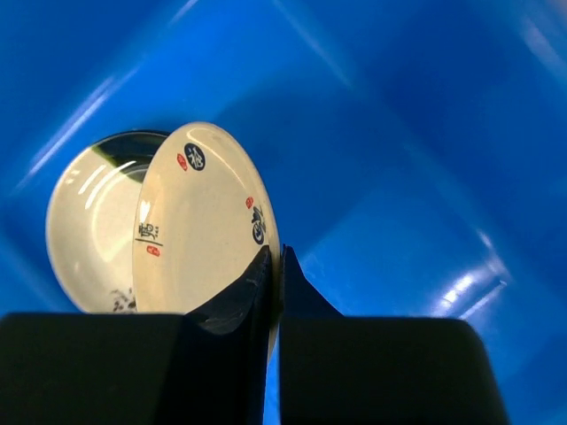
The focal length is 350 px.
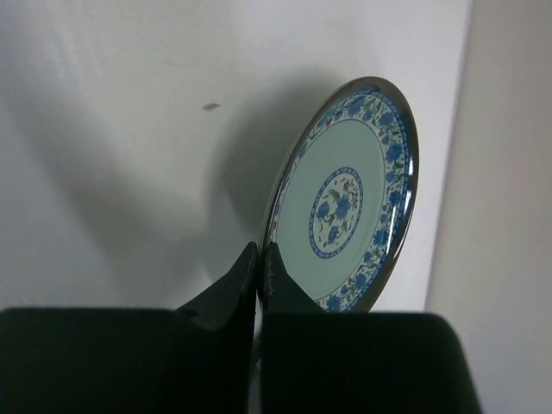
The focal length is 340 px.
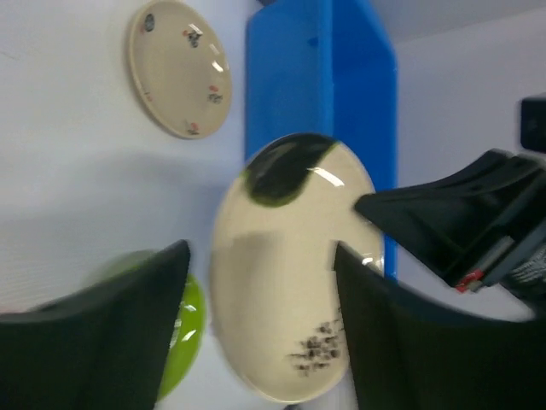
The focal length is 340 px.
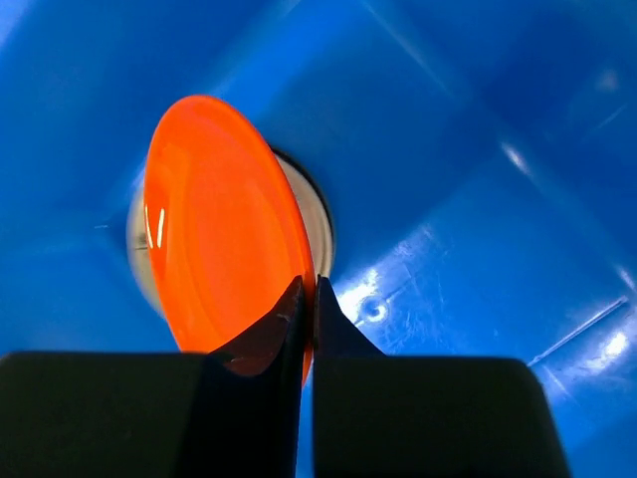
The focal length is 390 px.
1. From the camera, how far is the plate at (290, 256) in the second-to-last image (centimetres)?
~19.4 cm
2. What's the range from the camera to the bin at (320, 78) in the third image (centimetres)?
~39.9 cm
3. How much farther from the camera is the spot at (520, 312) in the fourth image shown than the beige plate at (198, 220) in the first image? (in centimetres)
9.8 cm
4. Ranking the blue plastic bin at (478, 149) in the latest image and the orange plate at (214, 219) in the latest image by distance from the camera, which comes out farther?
The blue plastic bin
